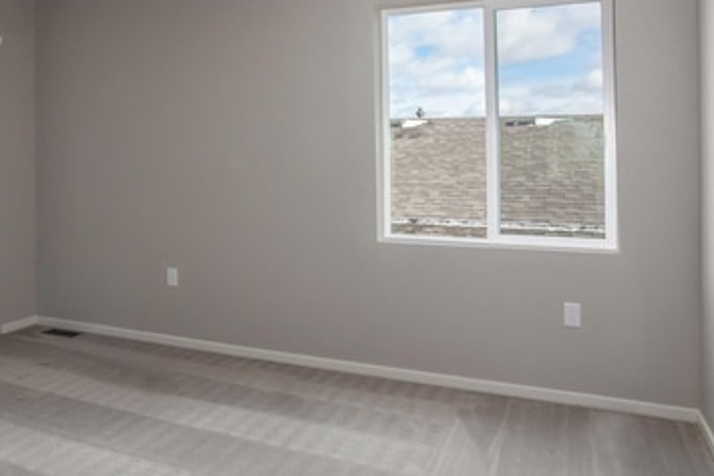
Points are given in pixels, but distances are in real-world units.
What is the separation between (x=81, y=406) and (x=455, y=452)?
1872 millimetres

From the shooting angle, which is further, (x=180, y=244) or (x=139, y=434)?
(x=180, y=244)

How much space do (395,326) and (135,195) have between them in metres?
2.03

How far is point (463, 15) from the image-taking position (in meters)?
3.66

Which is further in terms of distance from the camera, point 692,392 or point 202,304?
point 202,304

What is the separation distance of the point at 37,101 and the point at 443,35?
3064mm

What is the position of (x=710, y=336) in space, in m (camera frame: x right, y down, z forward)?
(1.53, 0.42, 3.11)

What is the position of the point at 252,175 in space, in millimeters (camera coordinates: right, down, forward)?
(-684, -403, 4077)

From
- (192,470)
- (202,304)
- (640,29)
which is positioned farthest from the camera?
(202,304)

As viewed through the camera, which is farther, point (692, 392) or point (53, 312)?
point (53, 312)

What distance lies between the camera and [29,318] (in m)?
4.73

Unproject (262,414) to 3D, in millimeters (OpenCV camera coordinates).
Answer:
(-489, 882, 3265)

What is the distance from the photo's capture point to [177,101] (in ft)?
13.8

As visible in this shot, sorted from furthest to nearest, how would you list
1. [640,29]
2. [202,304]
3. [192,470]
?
[202,304], [640,29], [192,470]

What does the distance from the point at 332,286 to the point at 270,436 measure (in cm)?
116

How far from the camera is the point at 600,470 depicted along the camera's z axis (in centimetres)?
281

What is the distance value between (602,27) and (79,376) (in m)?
3.46

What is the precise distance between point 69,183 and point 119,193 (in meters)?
0.47

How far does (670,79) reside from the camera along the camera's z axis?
3268mm

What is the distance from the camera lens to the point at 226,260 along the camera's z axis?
4200mm

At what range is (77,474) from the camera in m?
2.56

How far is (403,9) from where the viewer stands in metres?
3.72

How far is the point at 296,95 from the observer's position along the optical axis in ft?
12.9
